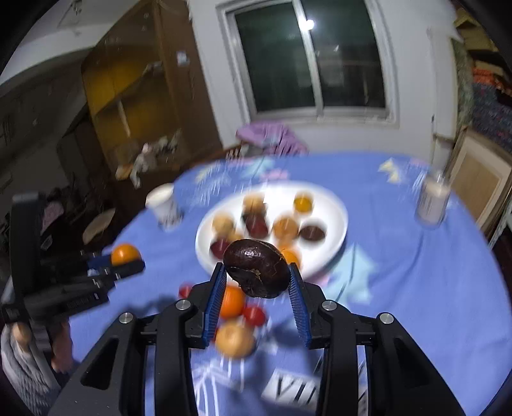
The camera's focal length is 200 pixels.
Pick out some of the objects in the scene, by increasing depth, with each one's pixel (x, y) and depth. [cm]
1. yellow brown round fruit: [233, 340]; 17.7 cm
2. dark red fruit: [254, 315]; 21.0 cm
3. dark red fruit: [184, 290]; 25.2 cm
4. dark red fruit: [218, 248]; 29.4 cm
5. yellow brown round fruit: [285, 228]; 30.2 cm
6. dark red fruit: [257, 227]; 31.9 cm
7. yellow brown round fruit: [234, 236]; 32.4 cm
8. white plate: [328, 210]; 34.1 cm
9. yellow brown round fruit: [223, 223]; 35.4 cm
10. yellow brown round fruit: [303, 202]; 35.4 cm
11. yellow brown round fruit: [252, 203]; 37.8 cm
12. white paper cup: [161, 201]; 38.9 cm
13. purple cloth: [276, 139]; 108.3 cm

